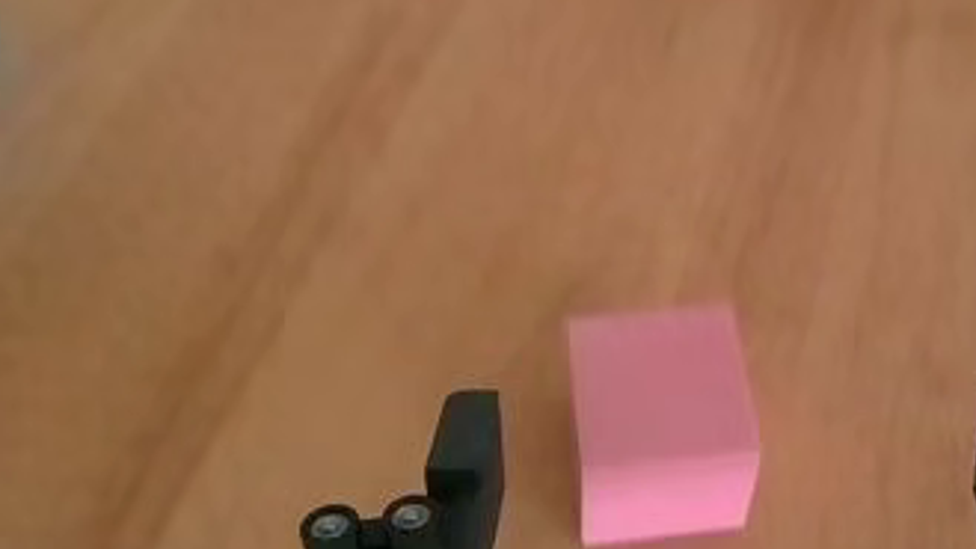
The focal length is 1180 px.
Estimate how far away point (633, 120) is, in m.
0.28
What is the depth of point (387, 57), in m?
0.29
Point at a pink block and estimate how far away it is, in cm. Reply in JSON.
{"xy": [660, 390], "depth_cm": 20.0}
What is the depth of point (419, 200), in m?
0.26
